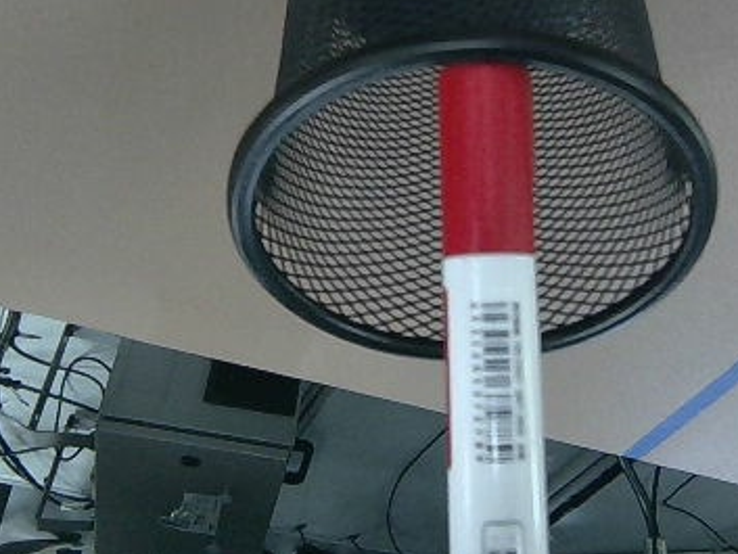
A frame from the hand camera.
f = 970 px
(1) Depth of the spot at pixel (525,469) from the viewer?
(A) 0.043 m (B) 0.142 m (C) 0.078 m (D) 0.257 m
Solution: (B) 0.142 m
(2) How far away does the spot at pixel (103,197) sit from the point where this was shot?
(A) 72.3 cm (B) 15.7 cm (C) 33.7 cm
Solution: (C) 33.7 cm
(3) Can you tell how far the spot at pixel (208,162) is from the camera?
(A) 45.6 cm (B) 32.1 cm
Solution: (B) 32.1 cm
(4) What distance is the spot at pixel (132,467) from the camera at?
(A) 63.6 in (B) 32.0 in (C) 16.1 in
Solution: (A) 63.6 in
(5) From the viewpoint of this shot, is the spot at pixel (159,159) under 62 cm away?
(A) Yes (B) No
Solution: (A) Yes
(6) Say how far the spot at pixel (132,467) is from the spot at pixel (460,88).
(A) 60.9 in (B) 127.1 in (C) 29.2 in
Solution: (A) 60.9 in
